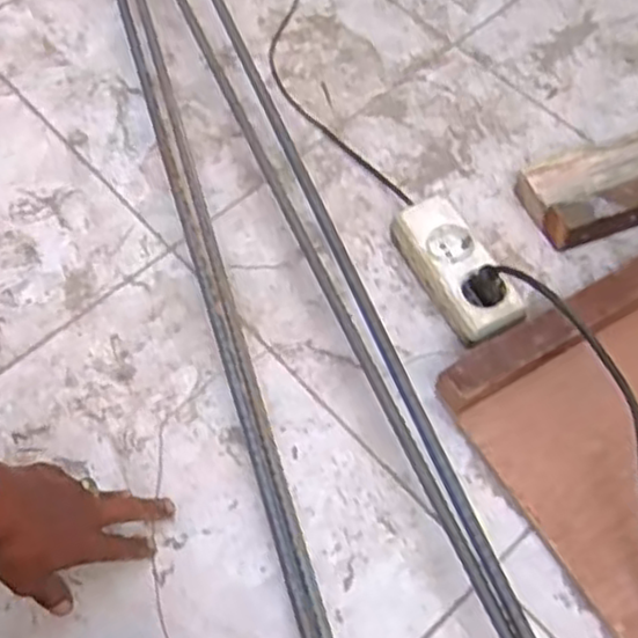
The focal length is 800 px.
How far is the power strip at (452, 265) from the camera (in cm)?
72.4
